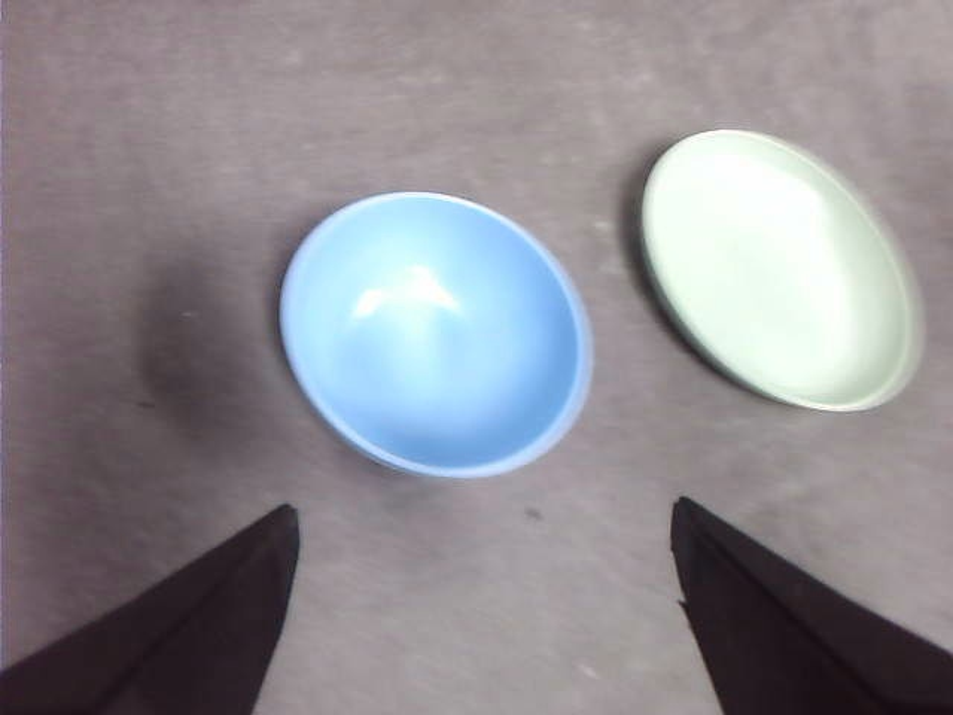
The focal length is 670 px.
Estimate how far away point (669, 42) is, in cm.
51.8
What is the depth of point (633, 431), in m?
0.37
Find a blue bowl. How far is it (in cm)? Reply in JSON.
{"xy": [434, 332], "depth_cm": 34.7}
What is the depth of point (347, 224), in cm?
30.5
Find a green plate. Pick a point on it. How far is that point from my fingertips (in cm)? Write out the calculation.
Where the fingertips would meet: at (492, 520), depth ≈ 12.3 cm
Green plate: at (778, 268), depth ≈ 45.0 cm
Forward = object depth - fingertip depth = 45.0 - 12.3 = 32.7 cm
Right of the fingertips ≈ 19.1 cm
Down from the fingertips ≈ -8.9 cm
Distance = √(forward² + right² + down²) = √(32.7² + 19.1² + (-8.9)²) = 38.9 cm
